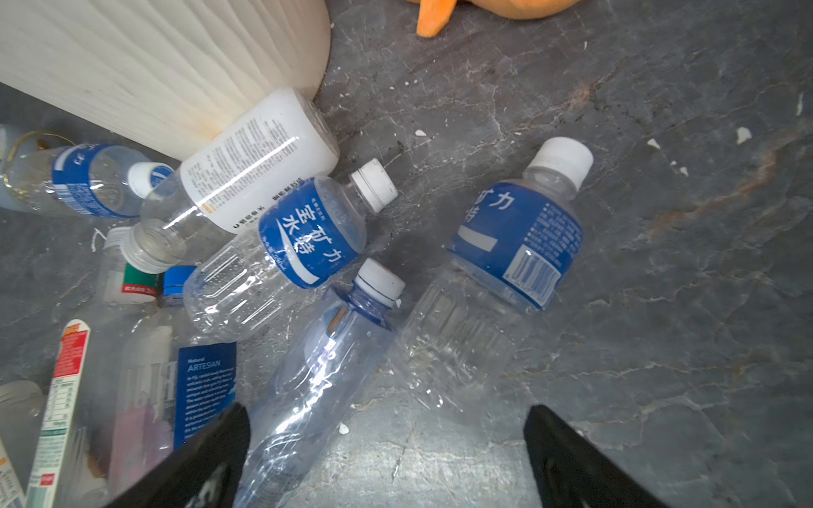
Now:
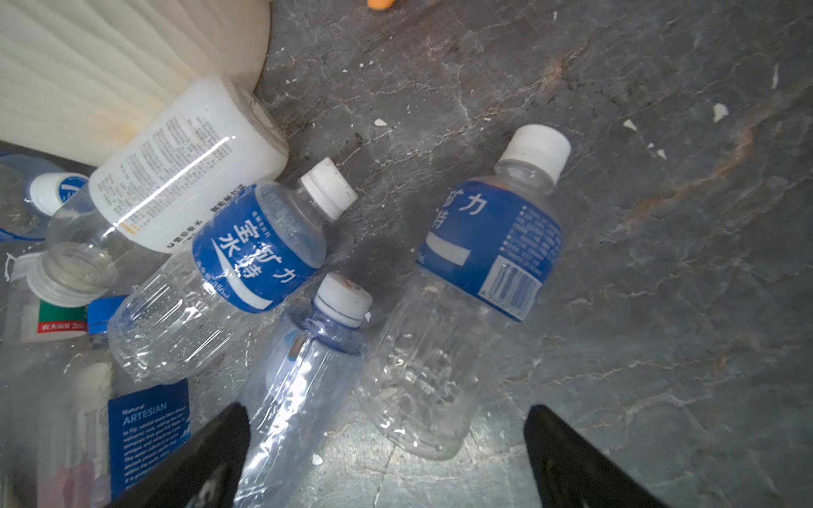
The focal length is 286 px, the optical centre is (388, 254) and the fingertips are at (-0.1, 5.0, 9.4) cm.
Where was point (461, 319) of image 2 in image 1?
[486, 299]
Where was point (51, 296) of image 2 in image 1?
[137, 262]
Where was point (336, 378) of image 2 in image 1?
[366, 356]
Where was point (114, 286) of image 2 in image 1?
[183, 259]
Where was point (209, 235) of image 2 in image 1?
[275, 215]
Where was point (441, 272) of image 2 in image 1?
[470, 258]
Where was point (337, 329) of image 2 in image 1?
[374, 306]
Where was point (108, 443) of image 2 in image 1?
[174, 385]
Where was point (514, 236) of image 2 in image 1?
[537, 229]
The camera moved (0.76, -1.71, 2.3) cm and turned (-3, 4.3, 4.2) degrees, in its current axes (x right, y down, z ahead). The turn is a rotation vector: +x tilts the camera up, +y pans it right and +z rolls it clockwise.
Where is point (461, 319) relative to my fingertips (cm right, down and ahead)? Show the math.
Same point in image 1: (486, 299)
Lens distortion: small
Corrected for the turn = (486, 299) rotated by (3, -4.3, -4.2) degrees = (464, 277)
Shift in y = 277 - 319 = -42 px
Pixels from centre = 277 - 254 = 23 px
Depth = (focal length * move down - pixels from centre * move ahead) / shift = (286 * (-1.71) - 23 * 2.3) / (-42) = (-489.06 - 52.9) / (-42) = -541.96 / (-42) = 12.9 cm
Right of the camera = (x - centre x) * depth / focal length = (461 - 388) * 12.9 / 286 = 3.3 cm
Down from the camera = (y - centre y) * depth / focal length = (319 - 254) * 12.9 / 286 = 2.9 cm
Offset = (right, down, depth) - fingertips = (3.3, 2.9, 12.9) - (-0.1, 5.0, 9.4) = (3.4, -2.1, 3.5) cm
If I closed now, would that point be between the fingertips? no
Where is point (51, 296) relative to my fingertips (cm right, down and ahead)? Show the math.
Same point in image 1: (137, 262)
Lens distortion: small
Corrected for the turn = (137, 262) rotated by (3, -4.3, -4.2) degrees = (98, 268)
Shift in x = 98 - 51 = 47 px
Pixels from centre = 98 - 388 = -290 px
Depth = (focal length * move right - pixels from centre * move ahead) / shift = (286 * 0.76 - (-290) * 2.3) / 47 = (217.36 - (-667)) / 47 = 884.36 / 47 = 18.8 cm
Right of the camera ≈ -22.3 cm
Down from the camera ≈ 2.6 cm
Offset = (right, down, depth) - fingertips = (-22.3, 2.6, 18.8) - (-0.1, 5.0, 9.4) = (-22.2, -2.4, 9.4) cm
If I closed now, would that point be between the fingertips? no
